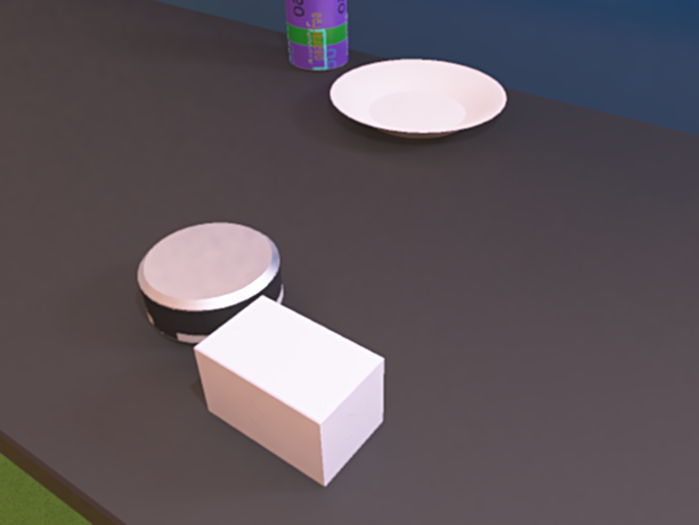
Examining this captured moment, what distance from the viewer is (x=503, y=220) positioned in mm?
494

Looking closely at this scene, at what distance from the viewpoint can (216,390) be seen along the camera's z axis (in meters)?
0.338

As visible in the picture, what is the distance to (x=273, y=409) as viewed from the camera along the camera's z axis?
0.309m

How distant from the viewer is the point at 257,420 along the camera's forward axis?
32.6 cm

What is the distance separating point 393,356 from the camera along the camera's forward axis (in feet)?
1.264

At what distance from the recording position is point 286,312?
345 mm

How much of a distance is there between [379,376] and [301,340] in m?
0.043

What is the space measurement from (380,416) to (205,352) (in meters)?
0.095

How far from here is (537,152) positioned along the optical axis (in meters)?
0.579

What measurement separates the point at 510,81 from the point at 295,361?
697 millimetres

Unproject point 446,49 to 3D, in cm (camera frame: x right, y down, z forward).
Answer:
(13.8, -30.3, 93.0)

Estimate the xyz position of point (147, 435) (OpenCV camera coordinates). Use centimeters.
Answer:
(-10.5, 9.0, 34.6)

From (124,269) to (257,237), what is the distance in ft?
0.336

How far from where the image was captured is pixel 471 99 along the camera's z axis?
25.49 inches

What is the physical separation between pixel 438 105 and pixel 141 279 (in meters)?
0.369

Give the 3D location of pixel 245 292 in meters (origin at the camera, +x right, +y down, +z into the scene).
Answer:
(-0.060, 0.018, 0.383)

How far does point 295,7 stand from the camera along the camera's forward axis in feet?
2.262
